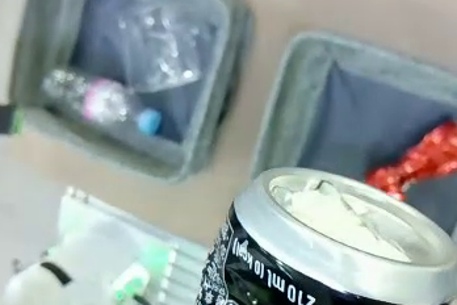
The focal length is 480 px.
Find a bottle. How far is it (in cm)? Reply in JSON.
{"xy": [105, 103], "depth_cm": 58.2}
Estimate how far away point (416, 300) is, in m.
0.088
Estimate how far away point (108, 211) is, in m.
0.855
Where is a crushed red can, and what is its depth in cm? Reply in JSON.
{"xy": [443, 151], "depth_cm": 48.2}
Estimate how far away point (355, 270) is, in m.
0.086
